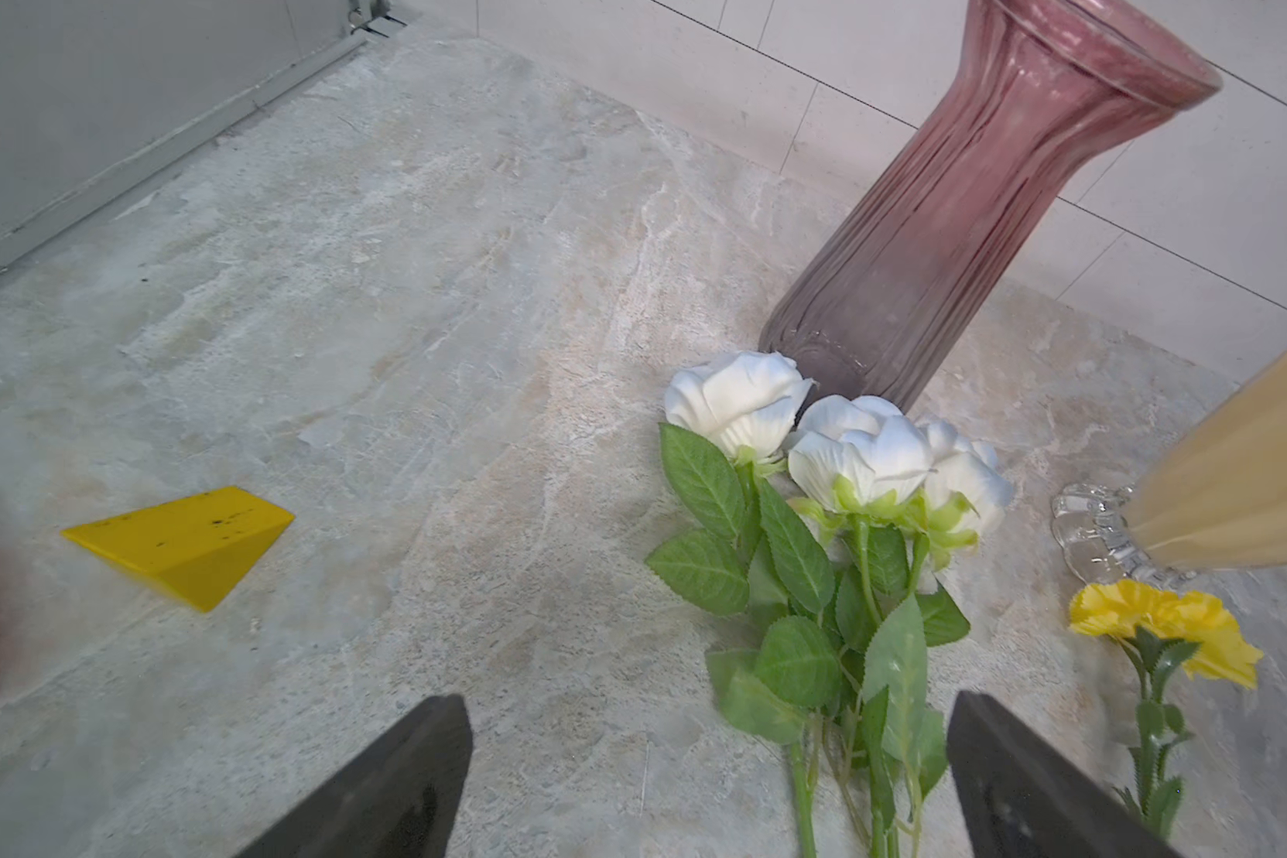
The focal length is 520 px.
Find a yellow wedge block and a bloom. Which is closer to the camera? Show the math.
Yellow wedge block: at (187, 543), depth ≈ 17.2 cm
Bloom: at (734, 398), depth ≈ 25.0 cm
Depths: 17.2 < 25.0
Closer to the camera: yellow wedge block
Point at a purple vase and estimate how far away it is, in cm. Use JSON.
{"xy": [1075, 73], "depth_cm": 18.4}
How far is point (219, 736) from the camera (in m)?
0.17
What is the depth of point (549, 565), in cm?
23.2
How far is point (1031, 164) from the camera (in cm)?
20.9
